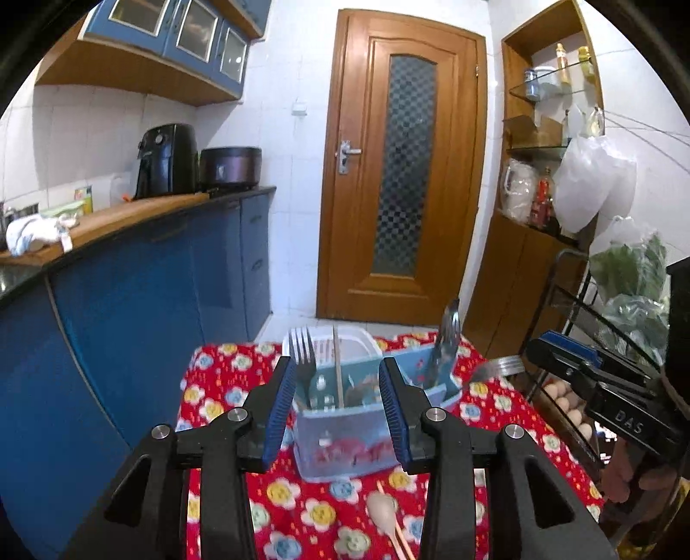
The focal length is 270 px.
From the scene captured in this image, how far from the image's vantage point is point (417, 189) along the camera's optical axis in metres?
1.31

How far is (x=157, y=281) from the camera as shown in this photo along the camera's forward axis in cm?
55.2

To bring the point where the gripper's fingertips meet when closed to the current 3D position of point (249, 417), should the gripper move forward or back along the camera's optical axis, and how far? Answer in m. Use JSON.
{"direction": "back", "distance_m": 0.054}

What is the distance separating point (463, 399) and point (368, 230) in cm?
115.4

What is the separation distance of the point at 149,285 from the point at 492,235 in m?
1.46

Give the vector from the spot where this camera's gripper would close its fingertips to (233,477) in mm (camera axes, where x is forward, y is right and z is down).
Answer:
(-79, -27, 12)

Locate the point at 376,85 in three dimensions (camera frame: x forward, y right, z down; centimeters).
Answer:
(106.5, 19.1, -108.6)

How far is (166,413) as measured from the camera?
58.7cm

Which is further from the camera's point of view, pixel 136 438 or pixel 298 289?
pixel 298 289

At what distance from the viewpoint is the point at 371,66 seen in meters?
1.01

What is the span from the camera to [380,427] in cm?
22.9

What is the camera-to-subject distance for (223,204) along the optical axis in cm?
86.3

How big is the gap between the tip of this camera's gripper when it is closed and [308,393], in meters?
0.15

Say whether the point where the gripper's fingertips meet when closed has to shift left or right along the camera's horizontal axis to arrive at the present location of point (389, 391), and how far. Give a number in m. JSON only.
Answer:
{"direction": "right", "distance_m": 0.019}

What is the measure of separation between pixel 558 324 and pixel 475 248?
83.3 cm

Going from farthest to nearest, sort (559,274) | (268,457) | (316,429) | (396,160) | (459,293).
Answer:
(459,293) > (396,160) > (559,274) > (316,429) > (268,457)

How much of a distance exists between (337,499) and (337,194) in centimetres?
134.1

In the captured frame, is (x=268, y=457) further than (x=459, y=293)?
No

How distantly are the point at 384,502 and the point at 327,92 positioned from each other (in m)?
1.58

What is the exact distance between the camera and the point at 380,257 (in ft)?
4.89

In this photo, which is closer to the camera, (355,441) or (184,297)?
(355,441)

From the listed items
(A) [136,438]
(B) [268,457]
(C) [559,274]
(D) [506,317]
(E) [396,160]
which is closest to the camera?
(B) [268,457]

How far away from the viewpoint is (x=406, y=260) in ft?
4.89

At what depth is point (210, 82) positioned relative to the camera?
80.0 centimetres

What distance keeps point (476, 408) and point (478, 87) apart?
1.58 m

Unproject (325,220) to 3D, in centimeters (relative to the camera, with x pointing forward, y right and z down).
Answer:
(140.6, -7.7, -39.8)

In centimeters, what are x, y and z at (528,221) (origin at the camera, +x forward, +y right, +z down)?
(93.5, 84.4, -32.3)
